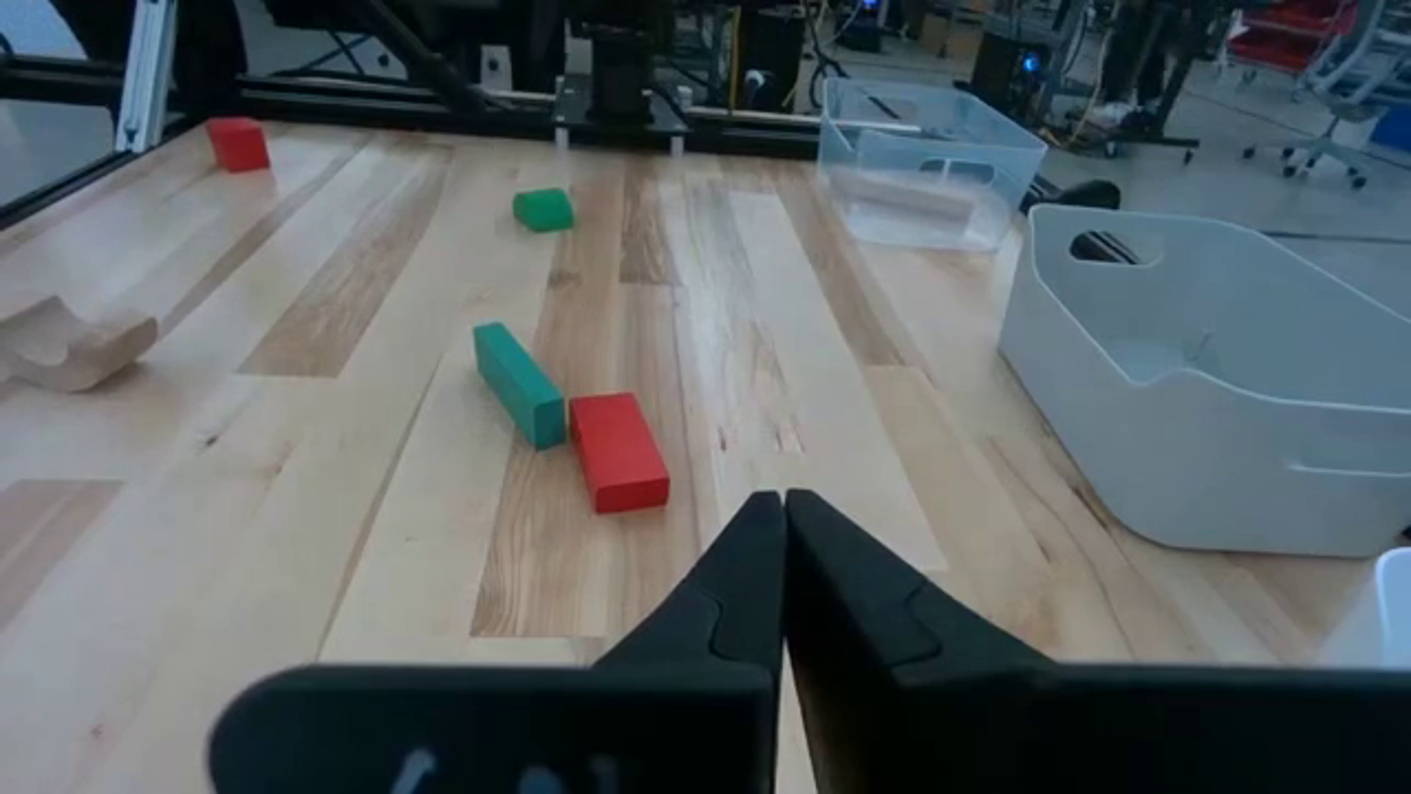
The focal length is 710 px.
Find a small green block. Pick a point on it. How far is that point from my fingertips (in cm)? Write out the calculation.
Where the fingertips would meet: at (782, 519), depth ≈ 10.9 cm
Small green block: at (543, 210), depth ≈ 50.1 cm
Forward = object depth - fingertip depth = 50.1 - 10.9 = 39.2 cm
Right of the fingertips ≈ -13.1 cm
Down from the fingertips ≈ -15.2 cm
Total distance = √(forward² + right² + down²) = √(39.2² + (-13.1)² + (-15.2)²) = 44.0 cm
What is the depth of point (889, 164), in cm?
50.9
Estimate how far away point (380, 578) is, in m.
0.246
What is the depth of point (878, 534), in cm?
29.1
